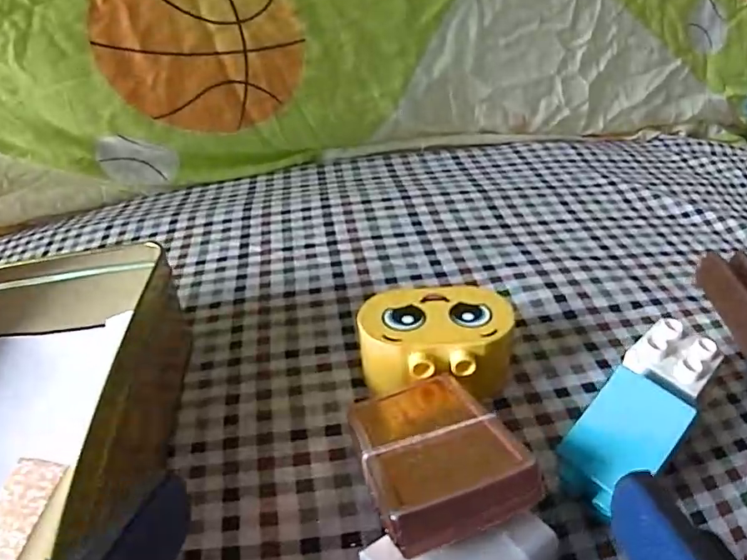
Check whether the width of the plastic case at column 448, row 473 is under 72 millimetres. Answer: yes
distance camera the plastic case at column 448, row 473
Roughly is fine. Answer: Estimated at 5 inches.
